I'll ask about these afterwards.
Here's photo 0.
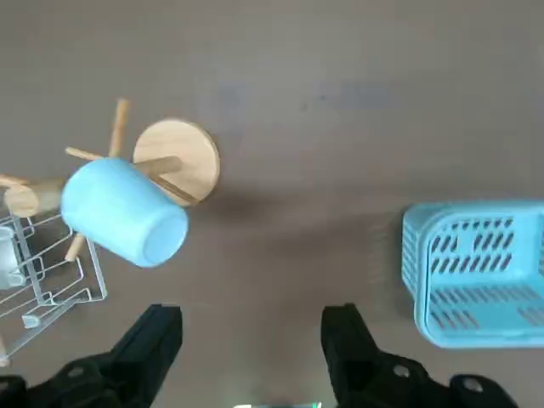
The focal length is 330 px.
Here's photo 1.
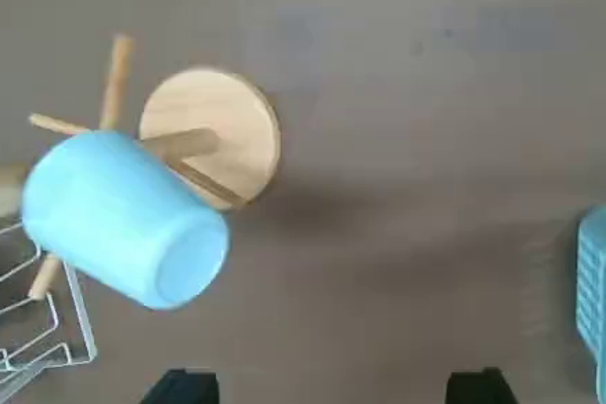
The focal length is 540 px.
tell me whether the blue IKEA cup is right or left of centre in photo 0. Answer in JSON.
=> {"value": "left"}
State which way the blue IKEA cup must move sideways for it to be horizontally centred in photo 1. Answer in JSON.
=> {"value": "right"}
